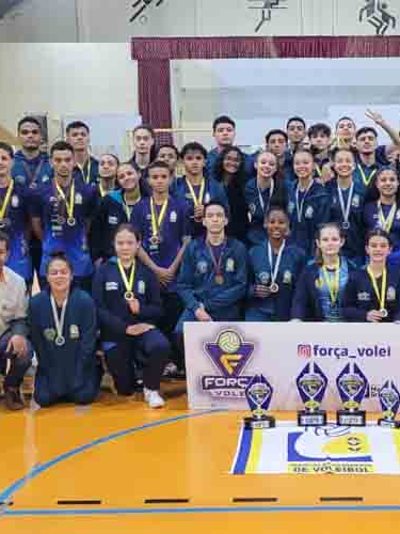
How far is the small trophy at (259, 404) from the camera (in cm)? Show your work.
Opposite edges: (259, 374), (259, 428)
Physical span ≈ 35.5 cm
Apparent span = 428 - 374 = 54 px
Focal length ≈ 700 px
Depth = focal length · physical span / apparent span = 700 · 35.5 / 54 = 460.2 cm
